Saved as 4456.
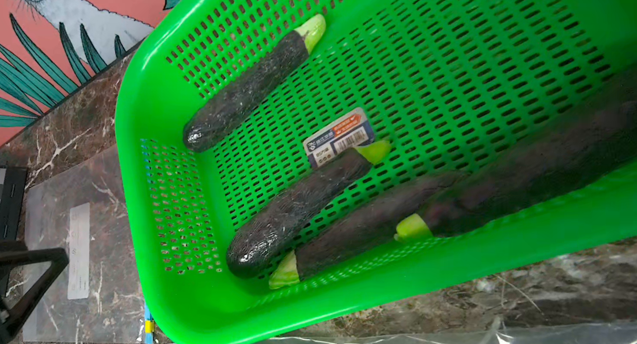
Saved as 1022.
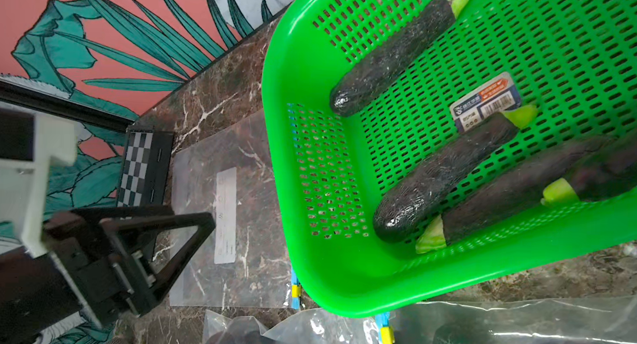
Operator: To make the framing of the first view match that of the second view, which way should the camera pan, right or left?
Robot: Left.
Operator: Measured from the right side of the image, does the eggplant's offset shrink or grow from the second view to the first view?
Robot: Grow.
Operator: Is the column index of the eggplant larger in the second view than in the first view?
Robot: Yes.
